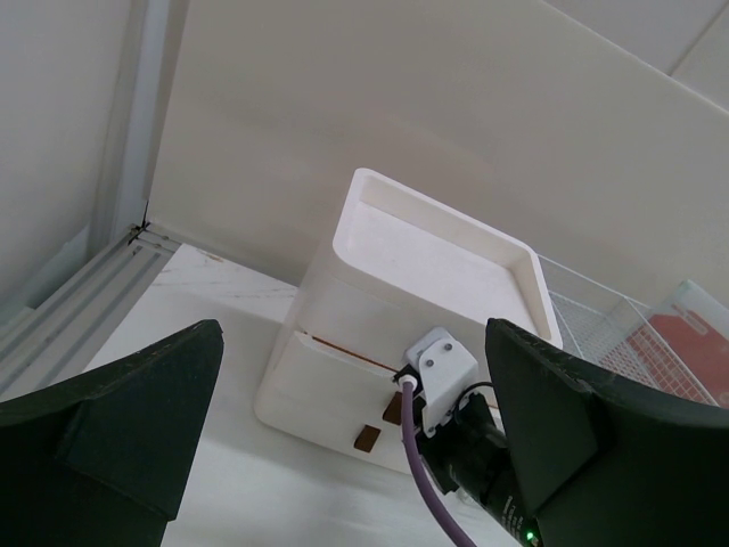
The camera sees the spot at (695, 421) at a depth of 2.4 inches.
Between the spot at (205, 130) and the spot at (529, 34), the one lying at greater depth is the spot at (205, 130).
Between the spot at (205, 130) and the spot at (617, 473), the distance is 28.2 inches.
Measured from the camera, the spot at (431, 353) is 13.4 inches away.
Looking through the camera, the spot at (448, 223) is about 22.6 inches away.
Between the spot at (617, 473) and the spot at (232, 467), the one lying at greater depth is the spot at (232, 467).
Between the spot at (448, 223) and the spot at (695, 421), the distance is 20.7 inches.
The distance separating the spot at (232, 467) and the spot at (529, 34) is roughly 25.5 inches.
